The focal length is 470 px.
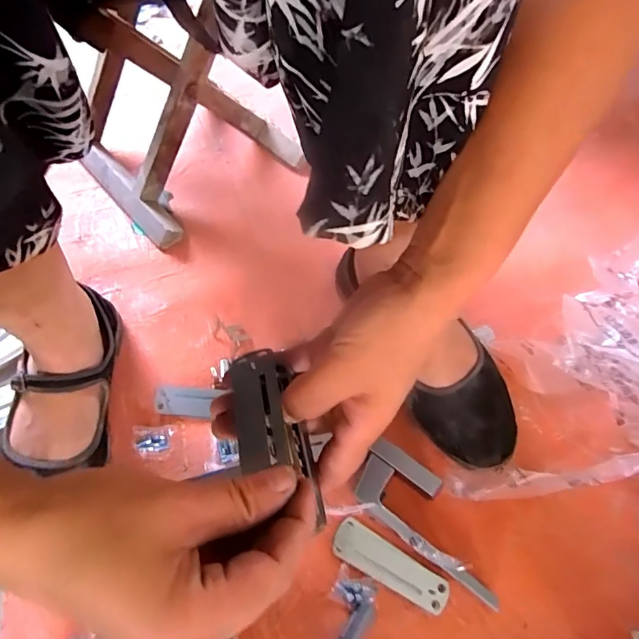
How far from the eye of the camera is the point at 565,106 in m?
0.235

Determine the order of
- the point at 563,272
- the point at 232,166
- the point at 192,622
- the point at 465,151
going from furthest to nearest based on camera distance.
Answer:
the point at 232,166 → the point at 563,272 → the point at 465,151 → the point at 192,622

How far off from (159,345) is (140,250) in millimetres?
146

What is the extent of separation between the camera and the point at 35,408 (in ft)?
1.345

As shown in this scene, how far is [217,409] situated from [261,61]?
207 mm

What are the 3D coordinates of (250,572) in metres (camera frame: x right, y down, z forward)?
(-0.027, 0.099, 0.182)

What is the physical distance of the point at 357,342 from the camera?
0.246 m

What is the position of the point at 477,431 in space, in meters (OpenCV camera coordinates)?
(0.136, 0.097, 0.411)

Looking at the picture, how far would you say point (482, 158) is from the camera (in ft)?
0.840

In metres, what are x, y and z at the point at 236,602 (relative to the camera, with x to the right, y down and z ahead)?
(-0.031, 0.106, 0.175)

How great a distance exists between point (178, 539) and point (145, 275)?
433 millimetres

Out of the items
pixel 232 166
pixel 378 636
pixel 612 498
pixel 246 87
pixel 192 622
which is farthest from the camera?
pixel 246 87

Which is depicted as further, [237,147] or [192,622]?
[237,147]

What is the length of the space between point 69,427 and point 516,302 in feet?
1.557

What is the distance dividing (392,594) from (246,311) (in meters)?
0.302

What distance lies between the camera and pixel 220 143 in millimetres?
687

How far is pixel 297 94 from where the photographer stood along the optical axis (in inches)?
9.96

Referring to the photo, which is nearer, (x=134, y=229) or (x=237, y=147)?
(x=134, y=229)

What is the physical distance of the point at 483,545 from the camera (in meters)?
0.396

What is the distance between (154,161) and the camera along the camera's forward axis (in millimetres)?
573

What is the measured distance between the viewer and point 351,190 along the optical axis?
17.8 centimetres

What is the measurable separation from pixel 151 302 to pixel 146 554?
1.322ft

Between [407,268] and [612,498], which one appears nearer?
[407,268]
